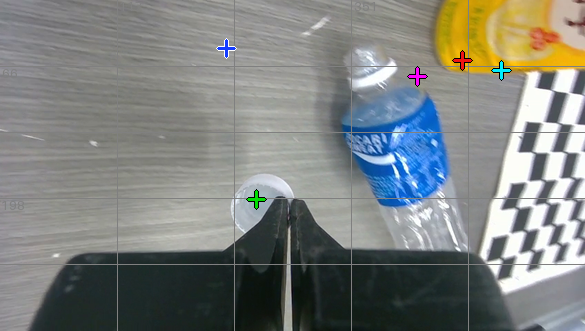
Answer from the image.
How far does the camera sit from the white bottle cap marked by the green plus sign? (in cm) about 14.7 cm
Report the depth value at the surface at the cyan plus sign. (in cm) about 22.7 cm
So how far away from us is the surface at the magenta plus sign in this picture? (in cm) about 25.7 cm
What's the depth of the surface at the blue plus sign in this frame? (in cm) about 18.7 cm
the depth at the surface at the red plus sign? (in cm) about 24.0 cm
